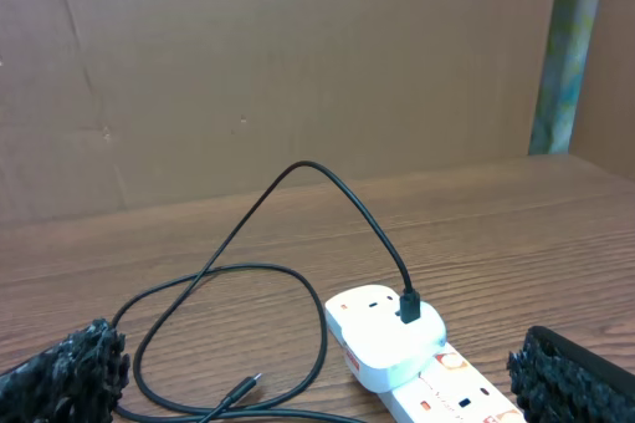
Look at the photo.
How far forward is the white block at column 383, row 334, measured from the fingertips along where the gripper points?
A. 5 in
B. 8 in
C. 4 in
D. 2 in
Answer:
A
Does the end effector have to travel left to line up with the white block at column 383, row 334?
A. No
B. Yes
Answer:
A
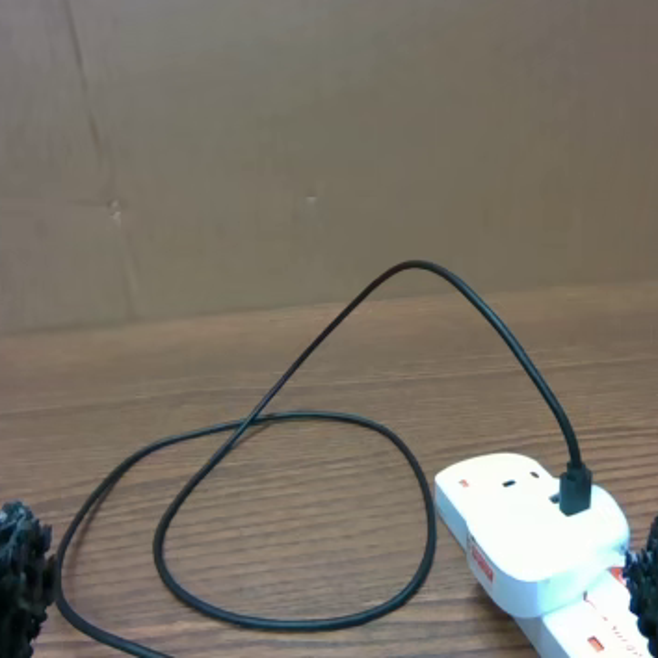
How far forward is the strip at column 536, row 536, measured from the fingertips along where the gripper points?
A. 3 in
B. 5 in
Answer:
B
Does the end effector have to travel left to line up with the strip at column 536, row 536?
A. No
B. Yes
Answer:
A
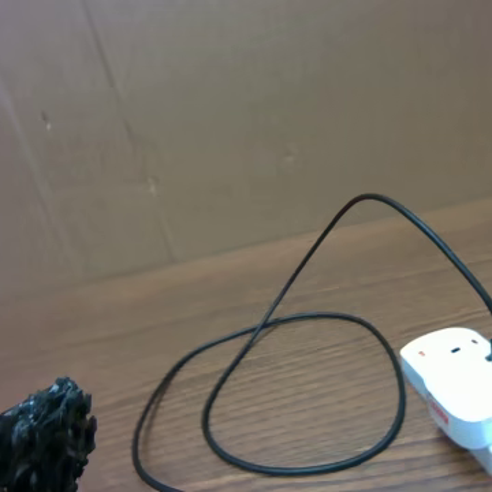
How far forward is the socket at column 469, row 391, measured from the fingertips along where the gripper points? Round it.
Answer:
5 in.
Does the end effector have to travel left to line up with the socket at column 469, row 391?
A. No
B. Yes
Answer:
A
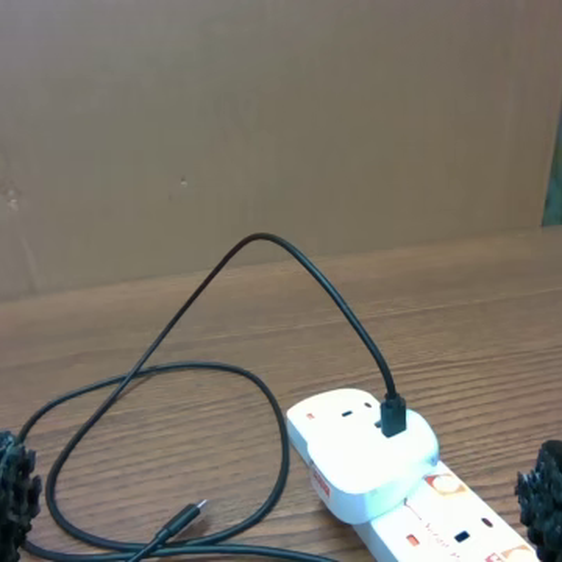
How far forward is the white adapter at column 359, row 453, measured from the fingertips along where the gripper points?
A. 26 in
B. 5 in
C. 9 in
D. 15 in
Answer:
B
Does the end effector have to travel left to line up with the socket at column 458, row 536?
A. Yes
B. No
Answer:
B
